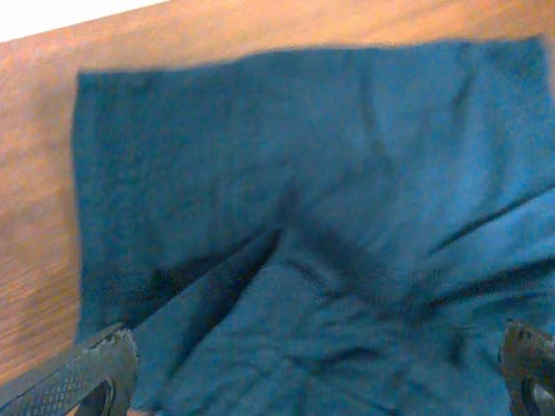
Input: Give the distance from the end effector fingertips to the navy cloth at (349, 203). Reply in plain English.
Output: Measured from the fingertips, the navy cloth is 24.2 cm away.
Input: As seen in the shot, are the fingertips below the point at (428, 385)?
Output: No.
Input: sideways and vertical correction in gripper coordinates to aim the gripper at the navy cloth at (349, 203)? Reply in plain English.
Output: The in-plane displacement from the gripper axis to the navy cloth at (349, 203) amounts to 2.5 cm to the right and 7.1 cm down.
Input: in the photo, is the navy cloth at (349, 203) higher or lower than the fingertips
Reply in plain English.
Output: In the photo, the navy cloth at (349, 203) appears higher than the fingertips.
